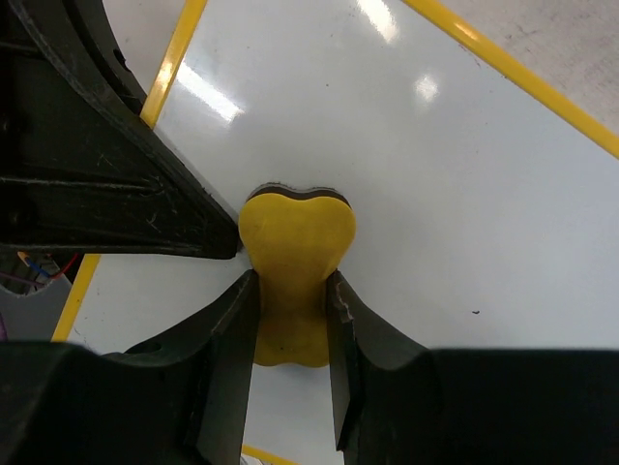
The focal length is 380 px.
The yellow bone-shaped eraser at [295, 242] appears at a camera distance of 5 inches.
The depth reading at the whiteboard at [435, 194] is 6 inches.
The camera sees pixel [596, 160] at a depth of 6 inches.
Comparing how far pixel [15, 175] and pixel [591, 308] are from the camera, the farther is pixel [591, 308].
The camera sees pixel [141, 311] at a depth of 6 inches.
